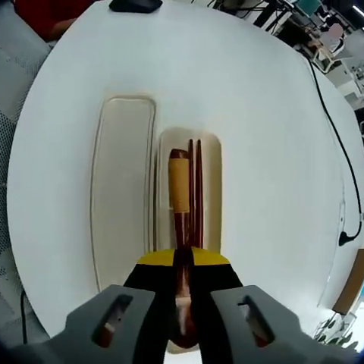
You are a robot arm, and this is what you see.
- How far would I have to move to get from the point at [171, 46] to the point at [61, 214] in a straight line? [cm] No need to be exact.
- The straight-line distance between the point at [171, 46] and the point at [61, 214] is 23 cm.
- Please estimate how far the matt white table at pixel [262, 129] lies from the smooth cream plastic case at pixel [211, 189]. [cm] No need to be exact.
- The distance separating the matt white table at pixel [262, 129] and the smooth cream plastic case at pixel [211, 189] is roughly 11 cm.
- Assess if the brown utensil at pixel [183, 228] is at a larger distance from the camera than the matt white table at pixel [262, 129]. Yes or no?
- no
